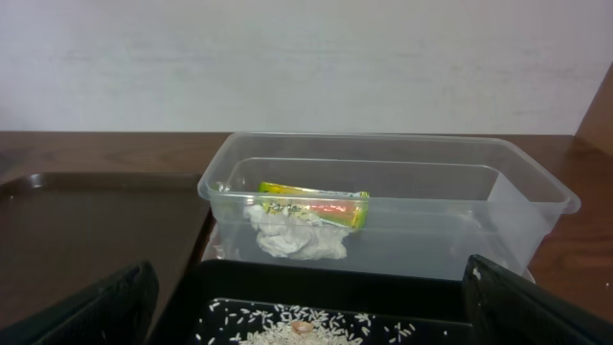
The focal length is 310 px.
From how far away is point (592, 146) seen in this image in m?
0.58

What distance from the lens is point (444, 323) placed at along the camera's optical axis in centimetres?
26.2

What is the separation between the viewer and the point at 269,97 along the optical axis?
1.912ft

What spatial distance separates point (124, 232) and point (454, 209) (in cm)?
35.0

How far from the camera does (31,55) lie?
0.55 m

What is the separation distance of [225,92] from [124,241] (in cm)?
32.9

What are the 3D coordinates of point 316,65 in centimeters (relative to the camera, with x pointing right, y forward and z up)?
(2.3, 55.4, 18.8)

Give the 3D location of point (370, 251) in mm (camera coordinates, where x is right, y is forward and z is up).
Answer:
(62, 290, -75)

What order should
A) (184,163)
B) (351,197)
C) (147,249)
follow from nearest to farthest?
1. (351,197)
2. (147,249)
3. (184,163)

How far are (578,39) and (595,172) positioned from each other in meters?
0.23

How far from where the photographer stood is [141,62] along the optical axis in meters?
0.55

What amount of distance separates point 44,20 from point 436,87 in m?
0.69

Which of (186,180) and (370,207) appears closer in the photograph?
(370,207)

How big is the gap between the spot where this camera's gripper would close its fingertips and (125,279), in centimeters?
4.9

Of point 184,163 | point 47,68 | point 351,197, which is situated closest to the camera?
point 351,197

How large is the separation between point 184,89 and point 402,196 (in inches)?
17.11

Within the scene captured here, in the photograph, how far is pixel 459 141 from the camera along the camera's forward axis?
0.35 metres

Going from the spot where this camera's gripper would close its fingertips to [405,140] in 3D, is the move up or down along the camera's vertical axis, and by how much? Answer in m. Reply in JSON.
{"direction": "up", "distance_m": 0.070}

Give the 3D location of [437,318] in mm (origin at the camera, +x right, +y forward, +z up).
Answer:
(114, 263, -126)

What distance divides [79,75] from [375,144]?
553 millimetres

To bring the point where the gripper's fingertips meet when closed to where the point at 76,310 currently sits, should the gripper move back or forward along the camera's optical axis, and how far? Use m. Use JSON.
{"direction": "back", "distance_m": 0.030}

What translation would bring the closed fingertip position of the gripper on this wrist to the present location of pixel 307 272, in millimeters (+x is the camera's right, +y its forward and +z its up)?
(4, 167, -51)

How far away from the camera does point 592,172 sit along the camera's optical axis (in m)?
0.50

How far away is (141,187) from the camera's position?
43.9 cm

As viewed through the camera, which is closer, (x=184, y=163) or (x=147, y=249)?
(x=147, y=249)

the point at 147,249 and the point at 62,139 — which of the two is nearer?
the point at 147,249

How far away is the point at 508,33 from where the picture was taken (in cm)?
52.2
